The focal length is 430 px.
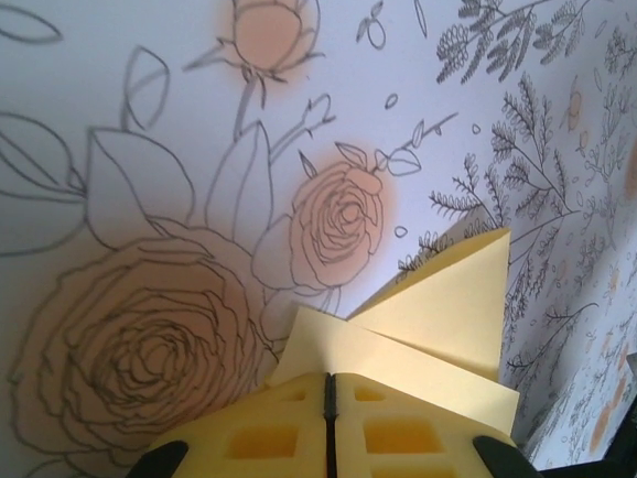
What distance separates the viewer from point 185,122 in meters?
0.062

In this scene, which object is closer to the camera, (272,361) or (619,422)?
(272,361)

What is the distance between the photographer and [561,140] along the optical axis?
0.503ft

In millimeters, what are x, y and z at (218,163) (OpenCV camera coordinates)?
(-16, -12, 67)

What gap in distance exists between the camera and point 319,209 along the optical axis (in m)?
0.083

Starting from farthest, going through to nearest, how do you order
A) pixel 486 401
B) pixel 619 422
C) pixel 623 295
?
pixel 619 422 → pixel 623 295 → pixel 486 401

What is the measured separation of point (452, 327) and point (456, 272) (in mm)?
19

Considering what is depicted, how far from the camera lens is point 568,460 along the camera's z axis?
0.271 meters

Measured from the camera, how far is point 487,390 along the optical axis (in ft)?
0.509

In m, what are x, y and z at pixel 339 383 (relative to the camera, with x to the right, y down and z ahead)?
(0.004, 0.028, 0.083)

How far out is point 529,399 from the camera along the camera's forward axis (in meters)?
0.192

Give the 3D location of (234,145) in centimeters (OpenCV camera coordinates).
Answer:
(-1.3, -1.5, 6.8)

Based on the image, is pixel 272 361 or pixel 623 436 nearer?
pixel 272 361

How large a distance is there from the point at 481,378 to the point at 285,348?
9.4 cm

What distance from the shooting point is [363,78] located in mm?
83

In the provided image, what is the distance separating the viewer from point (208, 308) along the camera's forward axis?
0.235 ft

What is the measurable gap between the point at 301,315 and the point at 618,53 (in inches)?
7.07

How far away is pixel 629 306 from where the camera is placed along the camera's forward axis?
0.292 meters

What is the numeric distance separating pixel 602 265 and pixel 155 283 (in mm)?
237

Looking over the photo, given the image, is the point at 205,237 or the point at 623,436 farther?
the point at 623,436

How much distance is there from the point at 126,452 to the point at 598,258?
0.232 m

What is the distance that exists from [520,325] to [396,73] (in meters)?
0.120

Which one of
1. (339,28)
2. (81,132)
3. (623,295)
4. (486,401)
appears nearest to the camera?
(81,132)
